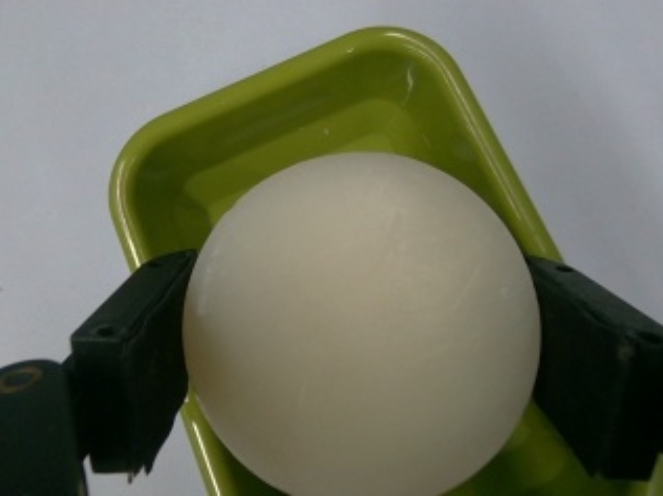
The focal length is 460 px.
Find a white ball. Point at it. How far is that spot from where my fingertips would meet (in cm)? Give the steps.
Where the fingertips would meet: at (342, 271), depth ~ 11.2 cm
White ball: at (360, 308), depth ~ 7.1 cm
Forward = object depth - fingertip depth = 7.1 - 11.2 = -4.1 cm
Right of the fingertips ~ 0.0 cm
Down from the fingertips ~ 0.3 cm
Total distance = sqrt(forward**2 + right**2 + down**2) = sqrt((-4.1)**2 + 0.0**2 + 0.3**2) = 4.1 cm
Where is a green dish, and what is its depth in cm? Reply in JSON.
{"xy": [371, 93], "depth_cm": 12.4}
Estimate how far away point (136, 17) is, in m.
0.164
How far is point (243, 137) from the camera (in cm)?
12.2
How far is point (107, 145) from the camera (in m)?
0.155
